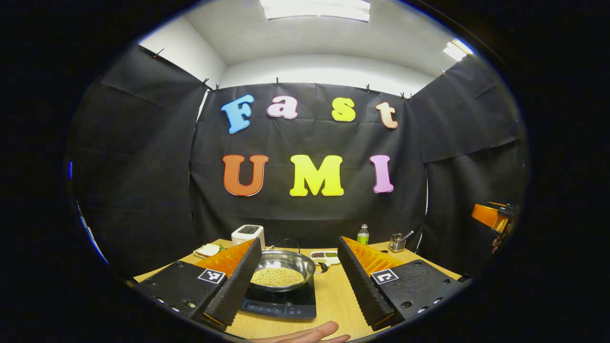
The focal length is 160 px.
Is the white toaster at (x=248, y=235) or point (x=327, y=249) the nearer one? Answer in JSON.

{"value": "white toaster at (x=248, y=235)"}

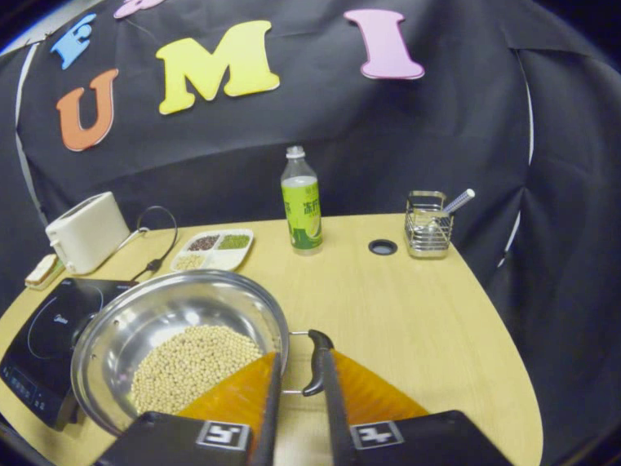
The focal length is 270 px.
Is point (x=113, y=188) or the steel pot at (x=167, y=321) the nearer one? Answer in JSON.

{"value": "steel pot at (x=167, y=321)"}

